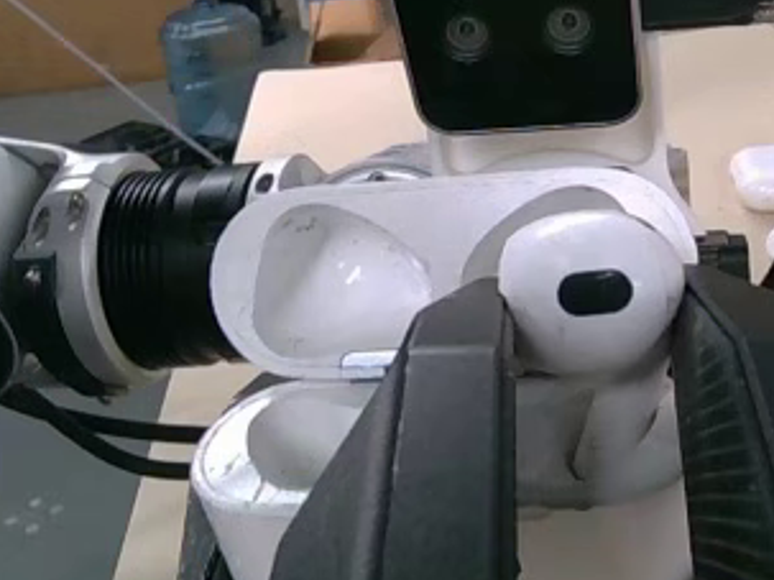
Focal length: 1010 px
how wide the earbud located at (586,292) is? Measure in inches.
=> ~0.7 in
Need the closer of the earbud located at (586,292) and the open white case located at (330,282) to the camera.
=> the earbud
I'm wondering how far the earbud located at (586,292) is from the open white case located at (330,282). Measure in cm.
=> ~6.2 cm
